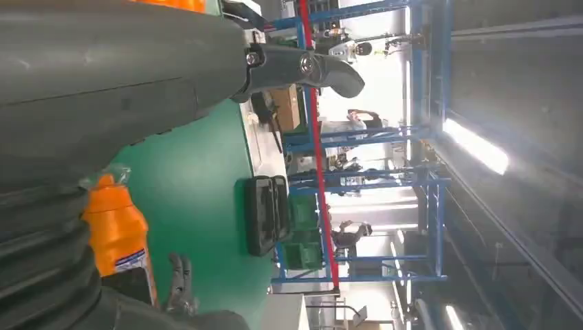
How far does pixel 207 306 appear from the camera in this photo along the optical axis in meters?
0.628
